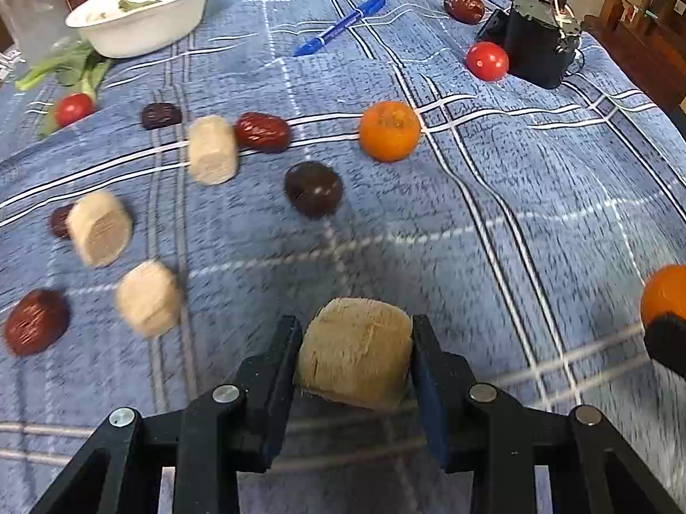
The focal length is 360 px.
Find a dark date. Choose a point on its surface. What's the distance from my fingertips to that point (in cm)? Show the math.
Where the fingertips would meet: pixel (353, 324), depth ≈ 13.1 cm
Dark date: pixel (314, 189), depth ≈ 15.4 cm
Ahead = object depth − fingertip depth = 15.4 − 13.1 = 2.3 cm
Right of the fingertips ≈ -1.7 cm
Down from the fingertips ≈ -5.3 cm
Straight-line distance = √(ahead² + right² + down²) = √(2.3² + (-1.7)² + (-5.3)²) = 6.0 cm
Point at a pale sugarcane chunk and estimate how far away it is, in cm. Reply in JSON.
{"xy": [354, 360], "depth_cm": 9.4}
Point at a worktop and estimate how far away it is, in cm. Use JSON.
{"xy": [560, 201], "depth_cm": 16.8}
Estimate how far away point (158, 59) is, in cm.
24.8
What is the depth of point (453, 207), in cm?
16.6
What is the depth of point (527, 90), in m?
0.22
